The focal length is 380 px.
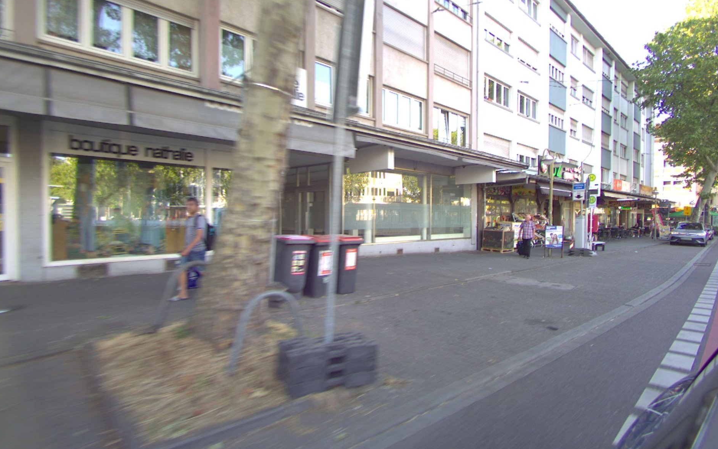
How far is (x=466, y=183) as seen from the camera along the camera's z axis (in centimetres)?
1766

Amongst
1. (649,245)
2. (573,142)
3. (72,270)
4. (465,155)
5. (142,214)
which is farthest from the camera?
(573,142)

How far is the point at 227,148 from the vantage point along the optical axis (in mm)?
9437

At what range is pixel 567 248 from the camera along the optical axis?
1878cm

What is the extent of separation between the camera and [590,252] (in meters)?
16.2

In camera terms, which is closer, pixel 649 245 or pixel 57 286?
pixel 57 286

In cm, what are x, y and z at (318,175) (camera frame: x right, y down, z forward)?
(-180, -210, 1673)

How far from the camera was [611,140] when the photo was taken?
3223 centimetres

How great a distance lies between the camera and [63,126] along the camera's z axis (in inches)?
282

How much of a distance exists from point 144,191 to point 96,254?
5.92ft

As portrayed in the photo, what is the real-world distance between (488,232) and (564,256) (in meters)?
3.35

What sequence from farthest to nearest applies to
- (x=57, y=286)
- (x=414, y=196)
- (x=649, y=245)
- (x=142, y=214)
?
(x=649, y=245)
(x=414, y=196)
(x=142, y=214)
(x=57, y=286)

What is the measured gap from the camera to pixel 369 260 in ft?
37.6

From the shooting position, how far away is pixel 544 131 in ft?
74.2

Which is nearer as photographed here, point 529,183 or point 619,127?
point 529,183

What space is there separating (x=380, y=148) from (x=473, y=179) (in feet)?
20.1

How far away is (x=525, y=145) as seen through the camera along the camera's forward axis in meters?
21.6

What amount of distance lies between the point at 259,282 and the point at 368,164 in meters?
5.23

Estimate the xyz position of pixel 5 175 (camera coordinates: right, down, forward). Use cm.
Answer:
(-628, -84, 664)

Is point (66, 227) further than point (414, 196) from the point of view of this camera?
No

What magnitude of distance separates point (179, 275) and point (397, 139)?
765 cm

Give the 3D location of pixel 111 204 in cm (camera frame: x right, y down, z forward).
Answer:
(-568, -45, 861)

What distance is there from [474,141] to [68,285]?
15.7 metres
